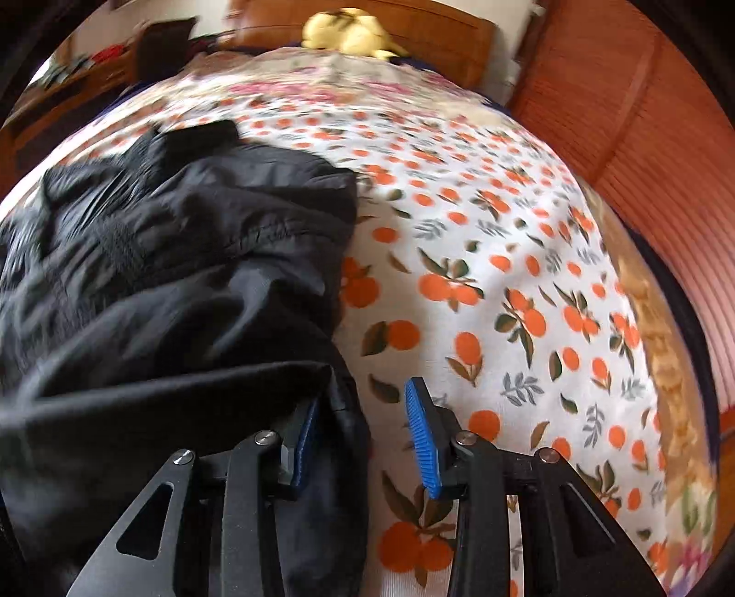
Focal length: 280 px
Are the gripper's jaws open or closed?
Open
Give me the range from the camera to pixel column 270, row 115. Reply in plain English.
About 359 millimetres.
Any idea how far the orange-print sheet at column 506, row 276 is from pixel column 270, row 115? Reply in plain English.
Close to 423 millimetres.
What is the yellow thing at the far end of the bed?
It looks like a yellow plush toy or cushion.
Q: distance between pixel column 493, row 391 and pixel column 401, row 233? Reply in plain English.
About 136 millimetres, straight-line.
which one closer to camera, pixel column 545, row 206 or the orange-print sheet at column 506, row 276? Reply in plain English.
The orange-print sheet at column 506, row 276 is closest.
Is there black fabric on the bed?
Yes, on the left side.
